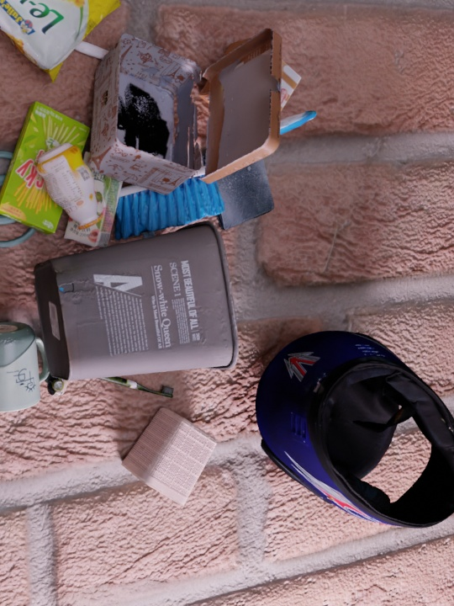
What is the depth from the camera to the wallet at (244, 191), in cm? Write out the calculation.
Edge pixels: (219, 219), (273, 197)
Actual size across the line of sight ≈ 8.8 cm
Size in pixels = sqrt((273 - 219)^2 + (219 - 197)^2) = 58 px
Focal length ≈ 770 px
Distance from the camera = focal length * actual size / size in pixels = 770 * 8.8 / 58 = 116.8 cm
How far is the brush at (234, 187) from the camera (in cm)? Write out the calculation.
Edge pixels: (116, 210), (315, 116)
Actual size across the line of sight ≈ 30.9 cm
Size in pixels = sqrt((315 - 116)^2 + (210 - 116)^2) = 220 px
Distance from the camera = focal length * actual size / size in pixels = 770 * 30.9 / 220 = 108.2 cm
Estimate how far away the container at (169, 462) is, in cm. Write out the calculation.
Edge pixels: (138, 437), (199, 478)
Actual size across the line of sight ≈ 11.1 cm
Size in pixels = sqrt((199 - 138)^2 + (478 - 437)^2) = 73 px
Distance from the camera = focal length * actual size / size in pixels = 770 * 11.1 / 73 = 117.1 cm
